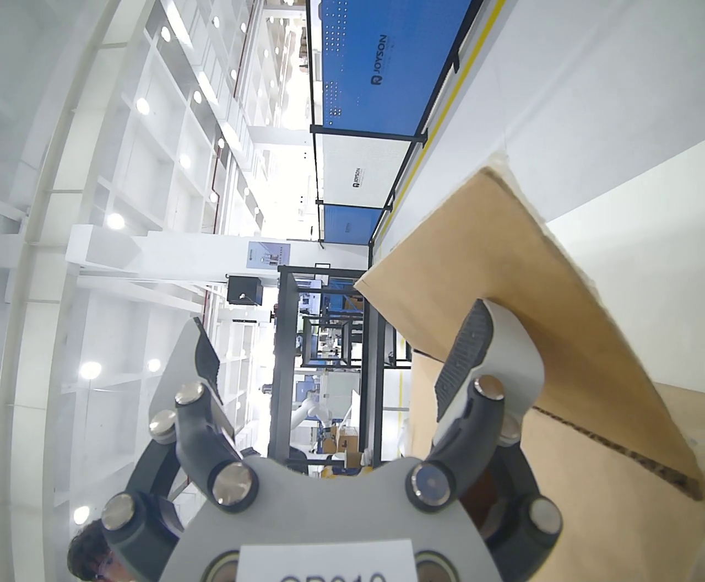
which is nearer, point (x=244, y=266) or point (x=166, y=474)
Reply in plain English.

point (x=166, y=474)

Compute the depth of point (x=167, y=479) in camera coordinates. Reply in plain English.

2.8 inches, roughly.

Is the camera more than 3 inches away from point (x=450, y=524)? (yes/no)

no

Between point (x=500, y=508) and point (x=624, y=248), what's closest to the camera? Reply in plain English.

Pretty sure it's point (x=500, y=508).

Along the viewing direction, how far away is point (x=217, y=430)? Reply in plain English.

About 2.8 inches.

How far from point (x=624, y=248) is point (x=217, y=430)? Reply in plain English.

That's roughly 13.9 inches.

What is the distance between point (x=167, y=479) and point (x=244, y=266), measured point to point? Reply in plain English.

It's about 179.3 inches.

